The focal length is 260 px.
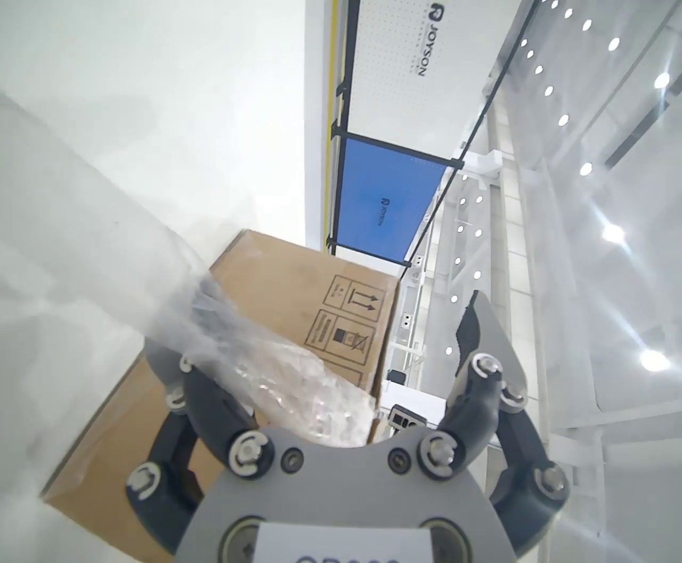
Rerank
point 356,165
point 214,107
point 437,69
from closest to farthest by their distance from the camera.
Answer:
point 214,107 → point 437,69 → point 356,165

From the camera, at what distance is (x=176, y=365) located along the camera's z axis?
0.266 ft

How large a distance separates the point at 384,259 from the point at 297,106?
3072 mm

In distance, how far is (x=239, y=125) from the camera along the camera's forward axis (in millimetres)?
199

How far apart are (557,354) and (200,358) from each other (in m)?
6.69

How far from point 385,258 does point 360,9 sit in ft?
7.61

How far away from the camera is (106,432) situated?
144mm

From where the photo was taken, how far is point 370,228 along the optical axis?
2.98 m

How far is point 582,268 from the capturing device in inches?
189.26

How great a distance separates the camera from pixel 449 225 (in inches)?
288.94

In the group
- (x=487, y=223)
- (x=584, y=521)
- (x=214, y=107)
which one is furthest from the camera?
(x=487, y=223)

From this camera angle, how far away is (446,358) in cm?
650.2

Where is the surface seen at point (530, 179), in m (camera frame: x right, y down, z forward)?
(4.584, -2.554, 6.190)

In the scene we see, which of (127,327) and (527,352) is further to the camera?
(527,352)

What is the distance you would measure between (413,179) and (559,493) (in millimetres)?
2589

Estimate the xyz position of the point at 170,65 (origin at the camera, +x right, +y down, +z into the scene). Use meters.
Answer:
(-0.097, -0.118, 0.129)

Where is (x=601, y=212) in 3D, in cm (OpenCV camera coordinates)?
(486.9, -133.2, 457.5)

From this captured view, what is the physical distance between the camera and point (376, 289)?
22.9cm

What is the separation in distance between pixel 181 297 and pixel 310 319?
0.12 metres

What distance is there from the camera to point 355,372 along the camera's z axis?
184 millimetres

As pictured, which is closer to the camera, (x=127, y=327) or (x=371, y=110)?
(x=127, y=327)

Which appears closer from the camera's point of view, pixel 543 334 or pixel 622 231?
pixel 622 231

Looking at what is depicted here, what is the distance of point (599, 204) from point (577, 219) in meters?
0.48
